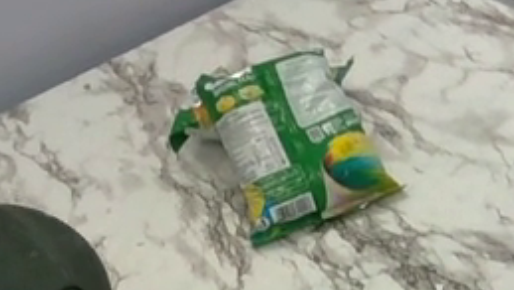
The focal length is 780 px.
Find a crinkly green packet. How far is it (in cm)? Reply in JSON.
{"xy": [286, 122], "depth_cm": 63.7}
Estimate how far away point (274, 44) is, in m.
0.829
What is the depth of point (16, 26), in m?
0.840
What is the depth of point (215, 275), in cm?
62.5
